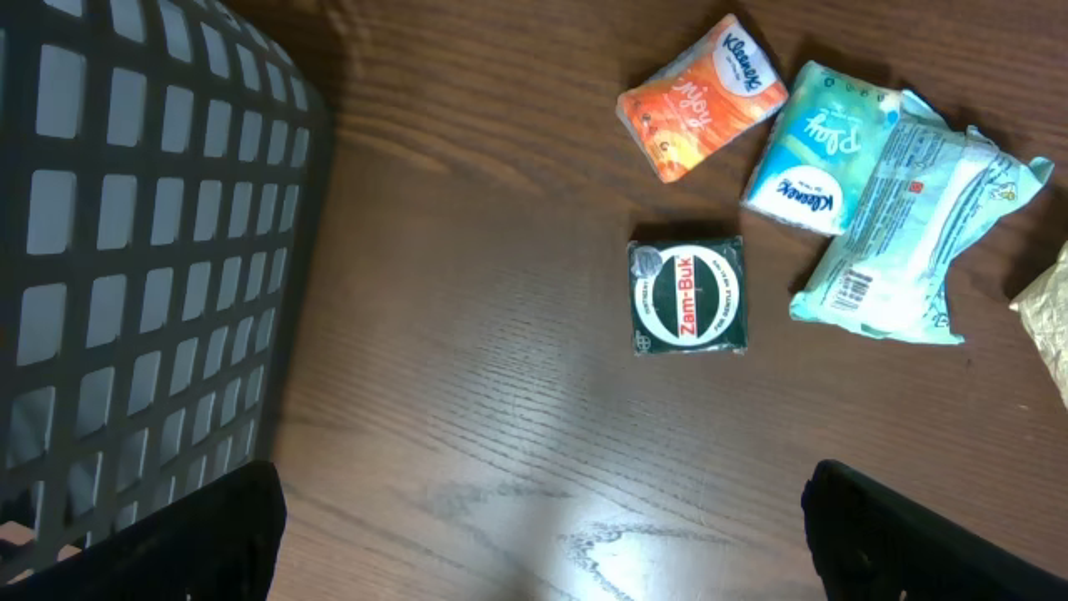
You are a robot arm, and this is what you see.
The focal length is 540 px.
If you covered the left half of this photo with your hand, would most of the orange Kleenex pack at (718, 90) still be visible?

yes

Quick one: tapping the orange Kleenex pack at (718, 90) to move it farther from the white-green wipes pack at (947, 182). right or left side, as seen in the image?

right

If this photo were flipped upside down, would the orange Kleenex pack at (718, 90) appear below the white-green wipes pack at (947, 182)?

yes

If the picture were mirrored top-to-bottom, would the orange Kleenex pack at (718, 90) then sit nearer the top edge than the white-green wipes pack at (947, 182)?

no

